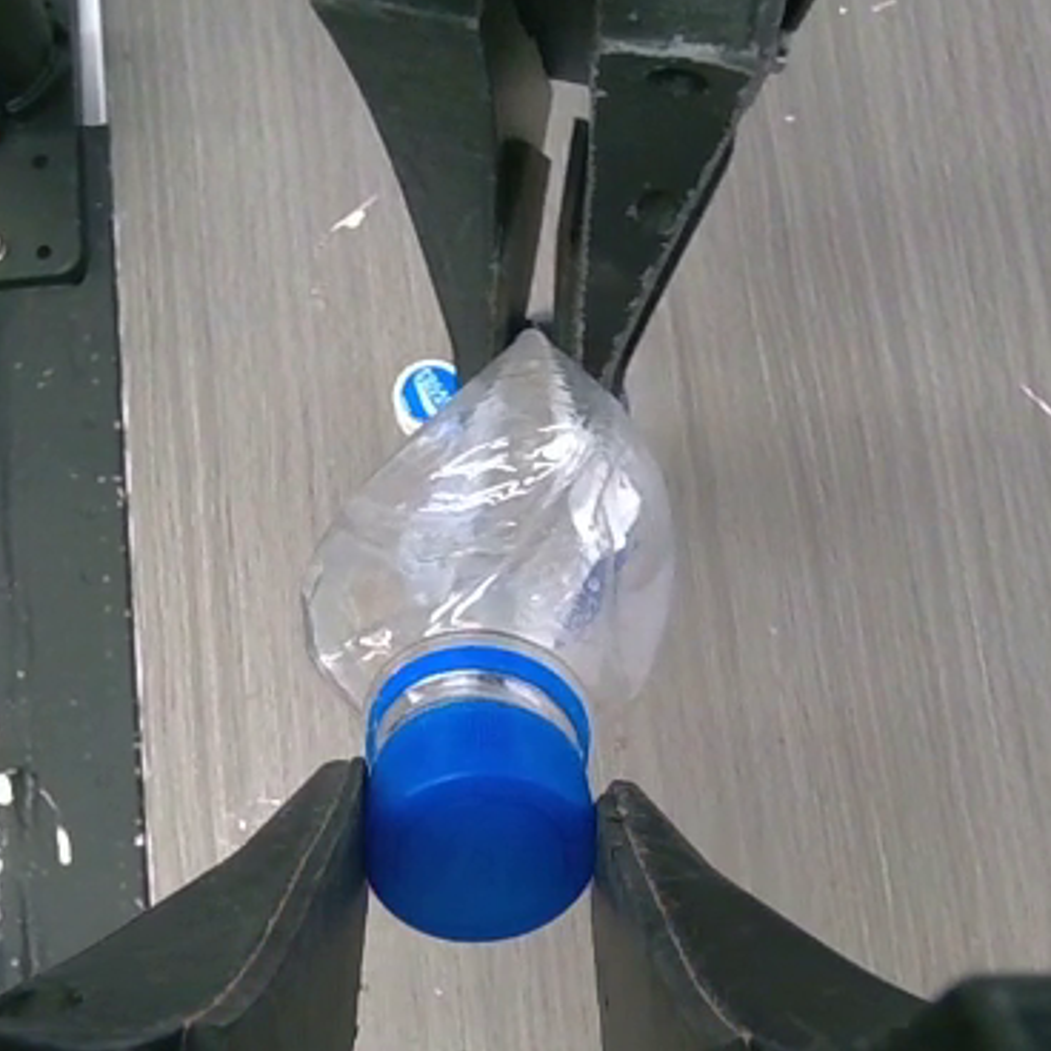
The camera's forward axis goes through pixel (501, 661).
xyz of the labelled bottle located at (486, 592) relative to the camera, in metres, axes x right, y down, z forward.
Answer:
-0.002, -0.011, 0.175
